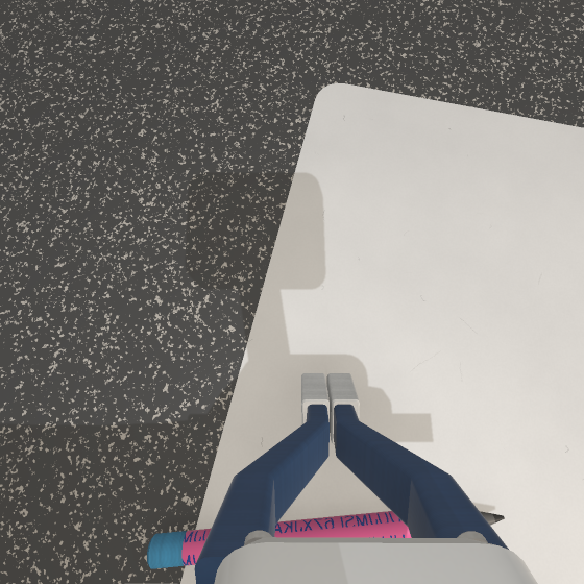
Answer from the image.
how much do we translate the arm in the plane at right angles to the fingers to target point 395,150
right: 1.4 inches; up: 3.8 inches
In the wrist cam view, is point 56,156 up or down from where the gripper points, and by how much?
up: 3.7 inches
In a straight line, how far is point 298,137 from the fingertips?
4.9 inches
By how much should the gripper move forward to bring its tips level with point 395,150?
2.3 inches
Is point 56,156 to the gripper's left or to its right?
left
I need the approach-axis distance from the fingertips to point 56,156.
2.4 inches
